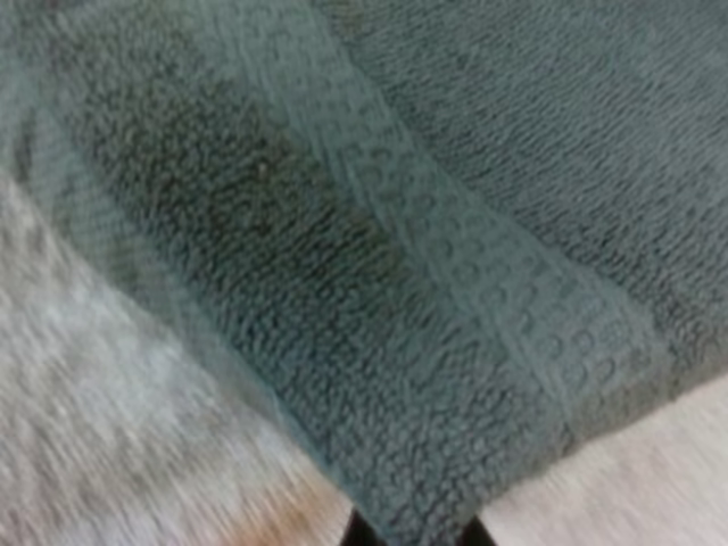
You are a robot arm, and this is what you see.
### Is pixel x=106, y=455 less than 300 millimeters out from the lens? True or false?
True.

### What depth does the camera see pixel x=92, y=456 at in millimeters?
129 millimeters.

